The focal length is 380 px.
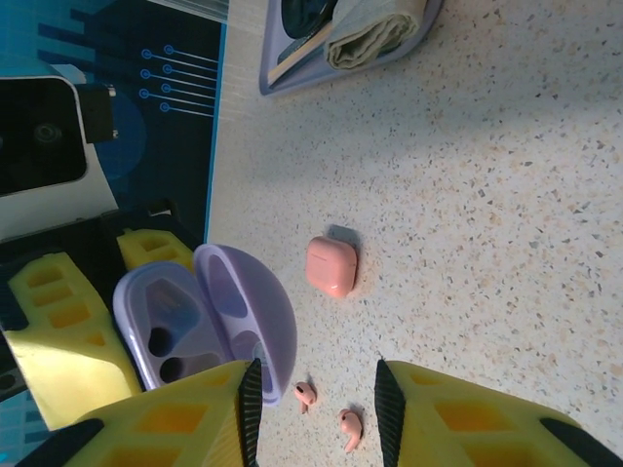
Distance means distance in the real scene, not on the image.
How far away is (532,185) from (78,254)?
206mm

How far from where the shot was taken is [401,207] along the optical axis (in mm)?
261

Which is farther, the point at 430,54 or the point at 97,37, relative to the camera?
the point at 97,37

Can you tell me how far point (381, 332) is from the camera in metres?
0.271

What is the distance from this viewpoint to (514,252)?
186 mm

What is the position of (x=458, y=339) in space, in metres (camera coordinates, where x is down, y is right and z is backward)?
(0.060, 0.083, -0.213)

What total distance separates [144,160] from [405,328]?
0.671 meters

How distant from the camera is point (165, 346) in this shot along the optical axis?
0.104 metres

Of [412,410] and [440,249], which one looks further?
[440,249]

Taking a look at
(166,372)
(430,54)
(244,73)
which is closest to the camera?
(166,372)

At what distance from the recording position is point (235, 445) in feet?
0.226

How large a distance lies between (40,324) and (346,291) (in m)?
0.219

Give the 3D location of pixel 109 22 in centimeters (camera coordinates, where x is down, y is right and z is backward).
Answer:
(-38.7, -37.0, -69.8)

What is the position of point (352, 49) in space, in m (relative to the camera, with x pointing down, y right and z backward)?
(-0.122, 0.027, -0.252)

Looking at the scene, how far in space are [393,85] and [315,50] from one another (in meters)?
0.127

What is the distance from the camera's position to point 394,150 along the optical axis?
271 millimetres

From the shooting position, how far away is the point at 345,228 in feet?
1.050

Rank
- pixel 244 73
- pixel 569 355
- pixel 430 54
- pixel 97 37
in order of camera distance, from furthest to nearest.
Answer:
pixel 97 37 → pixel 244 73 → pixel 430 54 → pixel 569 355

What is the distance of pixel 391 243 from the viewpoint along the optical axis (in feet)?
0.880

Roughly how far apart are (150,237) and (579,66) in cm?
19.7

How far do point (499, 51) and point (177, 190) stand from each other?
2.291ft

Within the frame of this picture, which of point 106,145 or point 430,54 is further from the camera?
point 106,145

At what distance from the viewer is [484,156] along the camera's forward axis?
205mm
